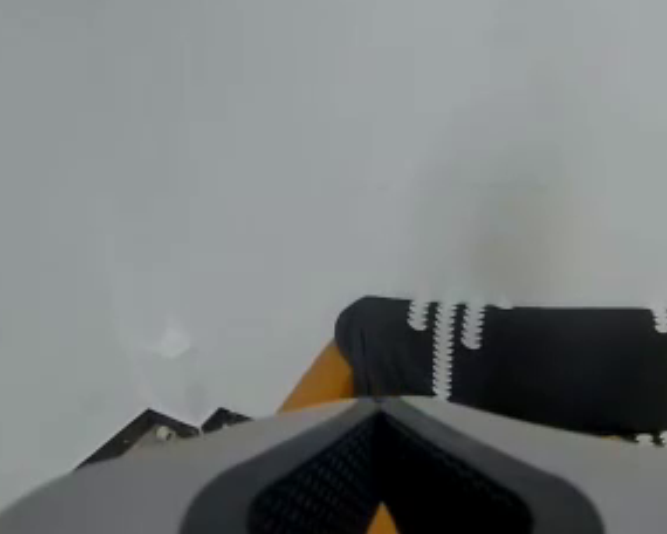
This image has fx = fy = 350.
pixel (375, 174) z distance from camera: 30.6 inches
farther target (pixel (628, 190), pixel (136, 439)): pixel (136, 439)
pixel (282, 122) depth from viewpoint: 31.8 inches
deeper object, pixel (464, 289) vs pixel (553, 141): pixel (464, 289)
